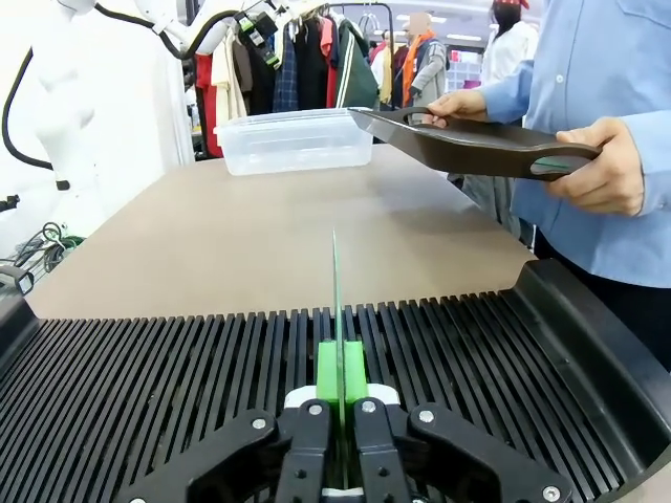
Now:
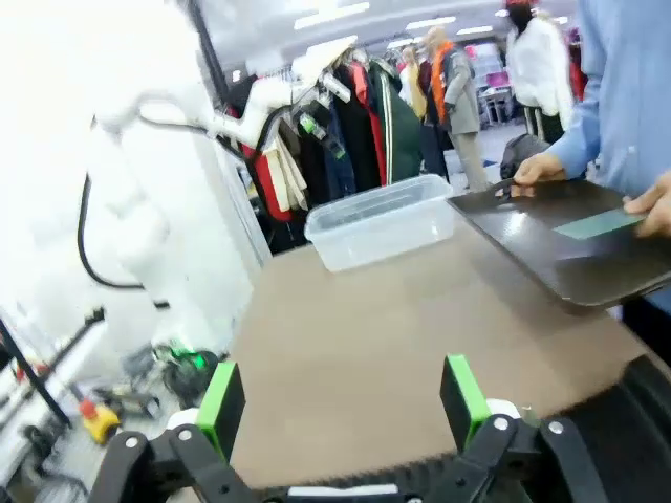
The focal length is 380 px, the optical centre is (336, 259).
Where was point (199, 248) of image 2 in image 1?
[130, 168]
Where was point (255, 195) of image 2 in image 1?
[199, 132]
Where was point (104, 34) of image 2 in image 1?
out of view
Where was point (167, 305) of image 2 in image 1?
[67, 185]
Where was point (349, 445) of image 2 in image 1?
[165, 301]
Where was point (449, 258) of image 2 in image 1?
[354, 176]
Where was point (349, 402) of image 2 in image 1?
[187, 266]
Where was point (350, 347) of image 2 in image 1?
[216, 225]
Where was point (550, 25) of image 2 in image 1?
[533, 30]
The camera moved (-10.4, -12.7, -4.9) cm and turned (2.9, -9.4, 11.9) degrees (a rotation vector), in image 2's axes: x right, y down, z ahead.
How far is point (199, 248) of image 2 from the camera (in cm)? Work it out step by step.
Match in image 1: (130, 168)
Lens distortion: too large to triangulate
Depth by eye ≈ 200.3 cm
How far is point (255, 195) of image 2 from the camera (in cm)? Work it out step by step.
Match in image 1: (199, 132)
Lens distortion: too large to triangulate
Depth by eye ≈ 265.2 cm
